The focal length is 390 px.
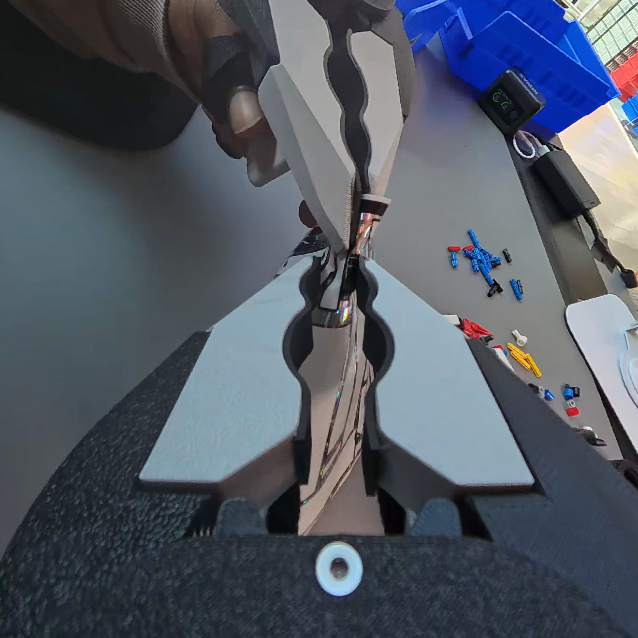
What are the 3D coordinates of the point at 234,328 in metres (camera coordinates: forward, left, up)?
(0.099, 0.021, -0.002)

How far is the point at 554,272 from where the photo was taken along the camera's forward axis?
458 mm

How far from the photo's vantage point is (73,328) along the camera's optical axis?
0.207m

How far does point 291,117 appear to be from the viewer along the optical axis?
12.5 cm

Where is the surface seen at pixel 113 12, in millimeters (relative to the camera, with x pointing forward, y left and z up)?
(197, 105, 158)

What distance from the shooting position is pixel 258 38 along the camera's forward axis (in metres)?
0.124

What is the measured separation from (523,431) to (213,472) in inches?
2.19

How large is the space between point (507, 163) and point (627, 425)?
35.8 centimetres

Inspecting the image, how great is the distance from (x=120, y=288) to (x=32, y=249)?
46 mm

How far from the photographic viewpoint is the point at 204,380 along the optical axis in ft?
0.278

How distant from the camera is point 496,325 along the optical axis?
0.366 m

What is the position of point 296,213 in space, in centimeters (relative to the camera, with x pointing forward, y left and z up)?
(30.6, 1.7, 8.5)

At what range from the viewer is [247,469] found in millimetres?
68

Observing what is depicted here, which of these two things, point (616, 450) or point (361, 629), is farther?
point (616, 450)

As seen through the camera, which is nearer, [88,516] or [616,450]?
[88,516]

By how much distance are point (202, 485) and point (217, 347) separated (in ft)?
0.111

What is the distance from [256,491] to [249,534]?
0.037 ft

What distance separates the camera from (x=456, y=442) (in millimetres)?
70

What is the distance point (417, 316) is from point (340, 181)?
56 millimetres

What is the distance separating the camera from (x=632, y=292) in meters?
2.169
